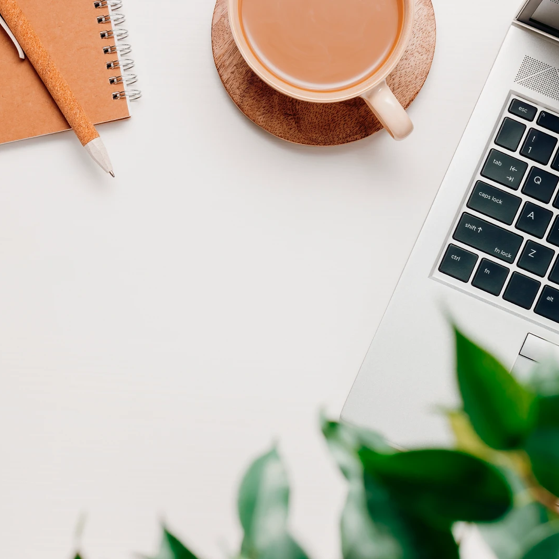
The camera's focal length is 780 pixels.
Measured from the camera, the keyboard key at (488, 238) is 0.404 metres away.
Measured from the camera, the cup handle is 0.394 metres away.
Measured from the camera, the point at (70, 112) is 0.430 metres away.
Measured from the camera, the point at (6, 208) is 0.456 metres away.
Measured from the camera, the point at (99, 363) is 0.454 metres away.
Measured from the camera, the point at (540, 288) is 0.405 metres away.
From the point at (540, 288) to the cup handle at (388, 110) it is 0.122 metres.
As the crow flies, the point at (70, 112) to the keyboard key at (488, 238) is 0.234 metres.
